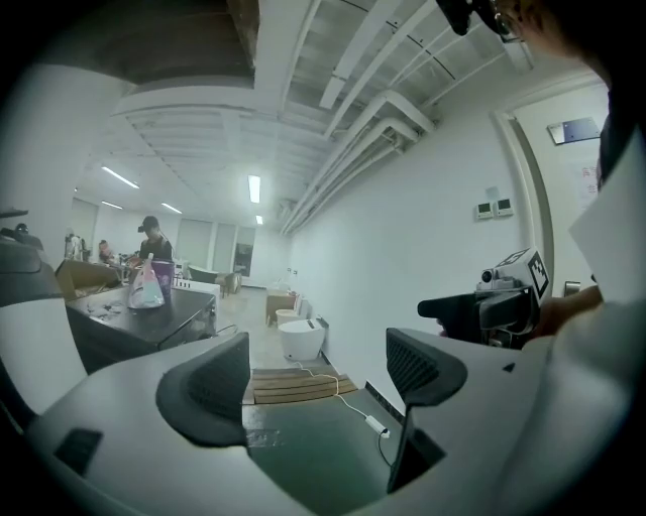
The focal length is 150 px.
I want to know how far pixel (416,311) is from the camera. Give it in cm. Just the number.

88

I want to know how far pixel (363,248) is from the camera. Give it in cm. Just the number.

155

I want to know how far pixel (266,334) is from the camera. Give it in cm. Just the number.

251

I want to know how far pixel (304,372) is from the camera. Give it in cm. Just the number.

149

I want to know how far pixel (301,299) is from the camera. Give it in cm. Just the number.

285

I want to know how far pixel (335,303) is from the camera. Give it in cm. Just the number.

196

